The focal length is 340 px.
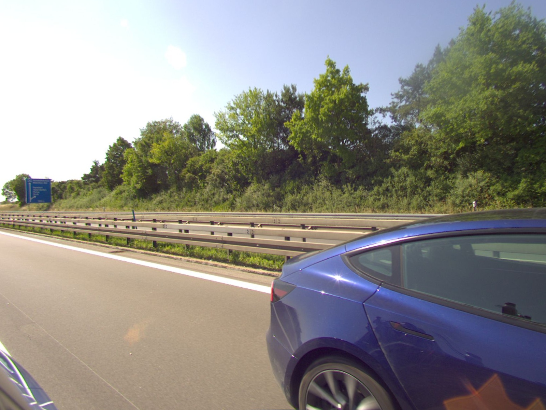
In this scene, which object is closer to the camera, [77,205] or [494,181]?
[494,181]

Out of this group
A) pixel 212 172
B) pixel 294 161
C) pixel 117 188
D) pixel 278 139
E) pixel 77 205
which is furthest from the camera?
pixel 77 205

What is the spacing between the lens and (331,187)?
97.4ft

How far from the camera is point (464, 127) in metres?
20.6

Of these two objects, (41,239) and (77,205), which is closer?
(41,239)

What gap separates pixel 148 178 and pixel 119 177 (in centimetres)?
1016

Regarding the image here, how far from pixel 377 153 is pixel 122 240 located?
67.9 ft

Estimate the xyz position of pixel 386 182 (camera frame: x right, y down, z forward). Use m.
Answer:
(8.65, -1.70, 25.56)

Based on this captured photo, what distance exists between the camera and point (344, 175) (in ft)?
94.1

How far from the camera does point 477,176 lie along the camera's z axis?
69.3 feet

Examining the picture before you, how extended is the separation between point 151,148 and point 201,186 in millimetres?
17076

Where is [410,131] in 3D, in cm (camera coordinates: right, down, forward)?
(1131, -590, 2748)

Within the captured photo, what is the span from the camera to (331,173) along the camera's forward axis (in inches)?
1181

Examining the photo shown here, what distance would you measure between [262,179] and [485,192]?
847 inches

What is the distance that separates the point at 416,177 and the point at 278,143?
57.0 feet

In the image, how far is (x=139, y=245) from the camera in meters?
12.2

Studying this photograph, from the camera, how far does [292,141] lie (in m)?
31.8

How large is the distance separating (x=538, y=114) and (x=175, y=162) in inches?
1591

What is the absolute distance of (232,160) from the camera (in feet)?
131

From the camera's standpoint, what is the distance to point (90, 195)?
239ft

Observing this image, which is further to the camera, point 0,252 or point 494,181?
point 494,181

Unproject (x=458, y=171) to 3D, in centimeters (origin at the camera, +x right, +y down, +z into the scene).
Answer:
(1263, -221, 2253)

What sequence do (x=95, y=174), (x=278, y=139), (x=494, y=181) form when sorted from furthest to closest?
(x=95, y=174)
(x=278, y=139)
(x=494, y=181)
